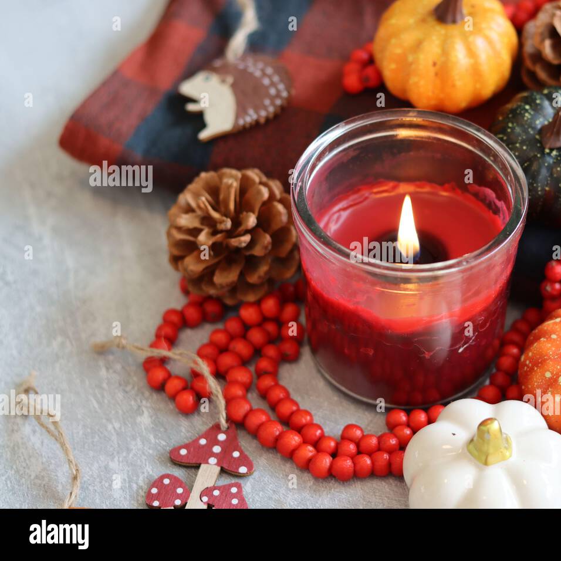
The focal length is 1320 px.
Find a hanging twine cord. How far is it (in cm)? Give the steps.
Pixel: (56, 436)
Edges: (28, 376), (78, 494)
Apparent size = √((78 − 28)² + (494 − 376)²) = 128 px
True size ≈ 4.4 cm
Distance = focal length × true size / apparent size = 1320 × 4.4 / 128 = 45.4 cm
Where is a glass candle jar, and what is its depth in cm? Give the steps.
Pixel: (406, 299)
Edges: (401, 405), (411, 109)
Apparent size = √((411 − 401)² + (405 − 109)²) = 296 px
True size ≈ 10.2 cm
Distance = focal length × true size / apparent size = 1320 × 10.2 / 296 = 45.5 cm
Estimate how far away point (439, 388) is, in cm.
45.8
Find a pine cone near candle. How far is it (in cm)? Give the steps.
Pixel: (233, 235)
Edges: (220, 169), (246, 301)
Apparent size = √((246 − 220)² + (301 − 169)²) = 135 px
True size ≈ 4.8 cm
Distance = focal length × true size / apparent size = 1320 × 4.8 / 135 = 46.9 cm
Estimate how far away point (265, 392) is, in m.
0.466
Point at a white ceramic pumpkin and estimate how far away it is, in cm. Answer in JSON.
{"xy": [488, 459], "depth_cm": 41.0}
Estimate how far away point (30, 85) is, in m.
0.574
